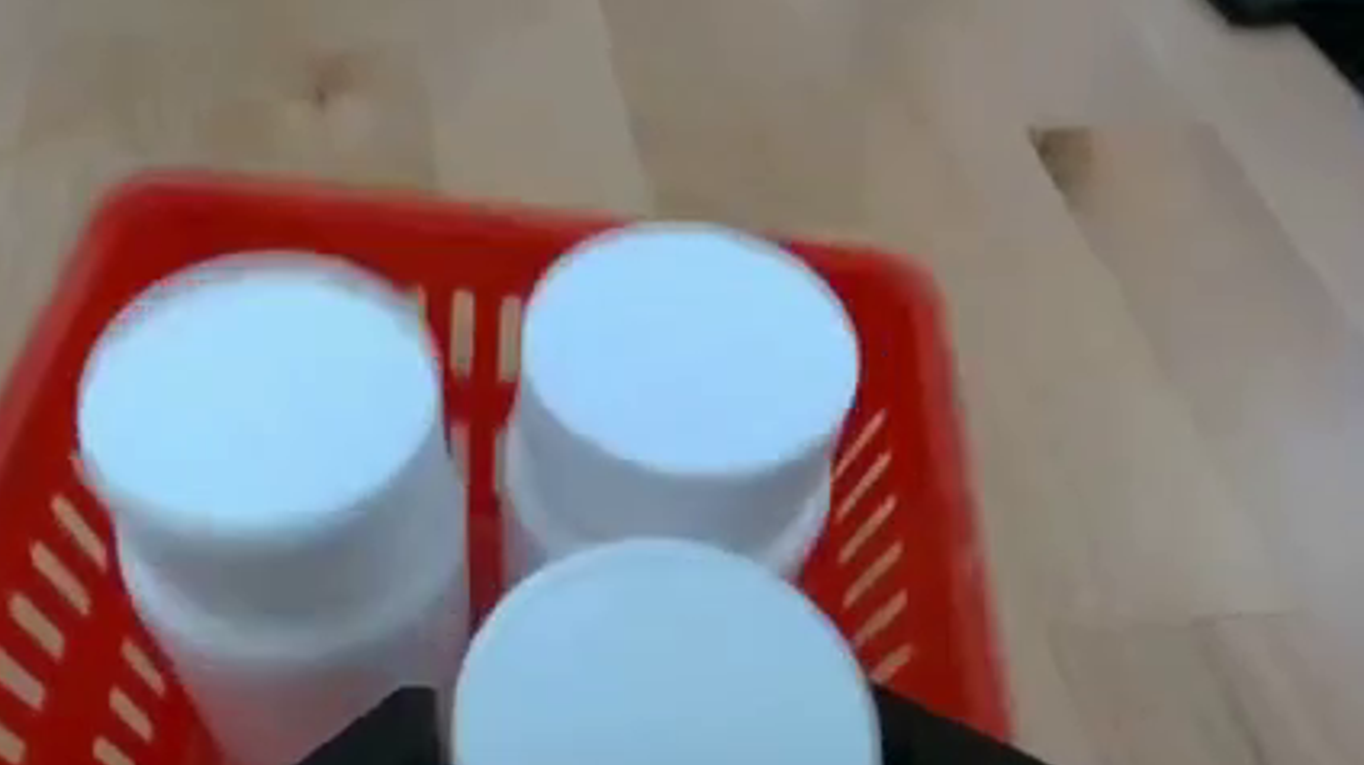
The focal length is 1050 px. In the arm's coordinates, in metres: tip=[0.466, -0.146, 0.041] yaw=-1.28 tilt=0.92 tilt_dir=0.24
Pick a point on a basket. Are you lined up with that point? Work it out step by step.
Basket: at (17, 718)
Where the gripper would land, going straight down: (626, 715)
Offset right in the picture ≈ -0.069 m
Offset up in the picture ≈ 0.004 m
Picture right, in the arm's axes = (cos(yaw), sin(yaw)) = (cos(-1.28), sin(-1.28)) = (0.287, -0.958)
Picture up, in the arm's axes = (-sin(yaw), cos(yaw)) = (0.958, 0.287)
Move = offset right × picture right + offset up × picture up = -0.069 × (0.287, -0.958) + 0.004 × (0.958, 0.287) = (-0.016, 0.067) m
New position = tip + move = (0.466, -0.146) + (-0.016, 0.067) = (0.450, -0.079) m
Length of the move = √((-0.016)² + 0.067²) = 0.069 m
Lined up (within 0.02 m)? 0.069 ≥ 0.02, so no
